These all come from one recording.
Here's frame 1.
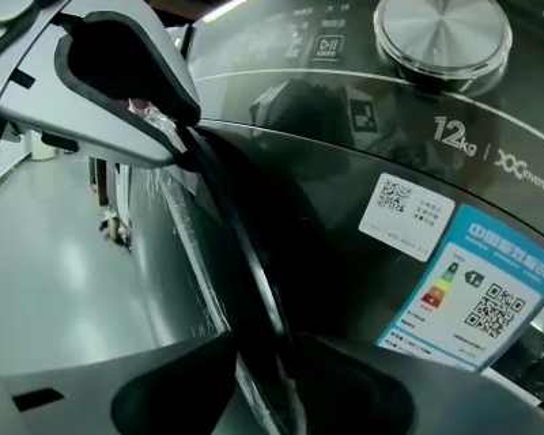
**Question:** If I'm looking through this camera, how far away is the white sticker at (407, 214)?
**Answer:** 9.9 cm

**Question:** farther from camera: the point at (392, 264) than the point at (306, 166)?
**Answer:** no

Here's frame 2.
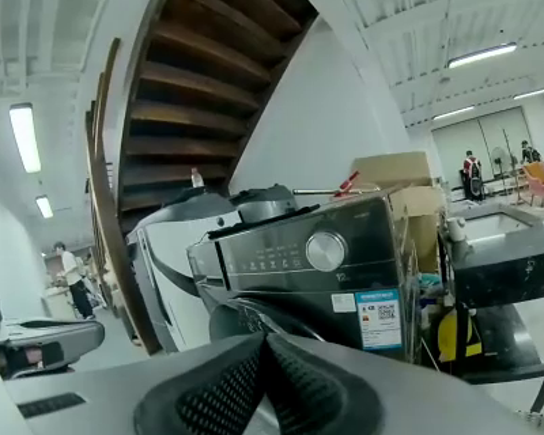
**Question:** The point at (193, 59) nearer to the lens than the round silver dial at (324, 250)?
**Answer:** no

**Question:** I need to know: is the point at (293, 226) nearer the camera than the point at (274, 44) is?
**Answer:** yes

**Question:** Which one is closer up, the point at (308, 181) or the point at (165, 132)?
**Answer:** the point at (165, 132)

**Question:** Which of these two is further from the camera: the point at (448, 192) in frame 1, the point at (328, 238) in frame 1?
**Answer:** the point at (328, 238) in frame 1

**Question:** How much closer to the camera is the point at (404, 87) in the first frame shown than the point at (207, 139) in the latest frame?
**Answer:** 190.6 cm

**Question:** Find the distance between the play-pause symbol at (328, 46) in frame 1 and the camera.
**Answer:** 11.1 cm

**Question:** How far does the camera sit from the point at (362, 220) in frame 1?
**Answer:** 11.4 cm

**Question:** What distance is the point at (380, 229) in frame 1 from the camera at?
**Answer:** 10.9 cm

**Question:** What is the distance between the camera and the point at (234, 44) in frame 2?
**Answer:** 144.6 cm

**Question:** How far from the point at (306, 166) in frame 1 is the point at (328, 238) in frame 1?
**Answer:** 4.9 cm

